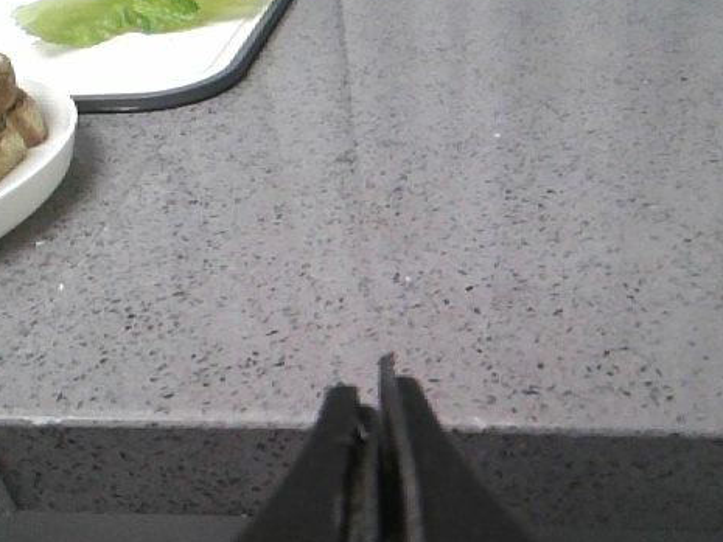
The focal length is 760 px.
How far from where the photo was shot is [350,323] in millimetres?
229

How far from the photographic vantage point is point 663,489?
0.20 m

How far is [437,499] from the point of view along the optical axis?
0.269ft

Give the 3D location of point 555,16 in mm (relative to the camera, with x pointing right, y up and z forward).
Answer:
(115, 150, 447)

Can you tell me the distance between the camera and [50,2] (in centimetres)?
43.4

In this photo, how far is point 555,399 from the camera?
0.20 metres

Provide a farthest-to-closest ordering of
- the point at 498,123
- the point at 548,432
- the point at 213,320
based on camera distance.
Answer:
1. the point at 498,123
2. the point at 213,320
3. the point at 548,432

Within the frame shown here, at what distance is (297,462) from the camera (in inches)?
3.57

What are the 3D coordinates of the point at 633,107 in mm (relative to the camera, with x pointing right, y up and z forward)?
(120, 72, 335)

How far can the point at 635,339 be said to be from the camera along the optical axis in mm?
214

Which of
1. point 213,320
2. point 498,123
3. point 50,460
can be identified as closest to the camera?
point 50,460

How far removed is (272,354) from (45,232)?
4.67 inches

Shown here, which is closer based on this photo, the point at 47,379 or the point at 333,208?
the point at 47,379

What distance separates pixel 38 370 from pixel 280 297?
2.87 inches

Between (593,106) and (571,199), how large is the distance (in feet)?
0.27

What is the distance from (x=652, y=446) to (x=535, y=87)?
8.56 inches

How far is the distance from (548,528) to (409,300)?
0.07 meters

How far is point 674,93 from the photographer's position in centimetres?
34.4

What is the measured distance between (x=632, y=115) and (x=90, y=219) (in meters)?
0.23

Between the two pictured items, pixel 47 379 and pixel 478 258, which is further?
pixel 478 258

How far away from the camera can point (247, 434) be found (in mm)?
201

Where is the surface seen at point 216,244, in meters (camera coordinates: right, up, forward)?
(-0.051, 0.009, 0.270)

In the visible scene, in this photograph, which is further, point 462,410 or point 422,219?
point 422,219
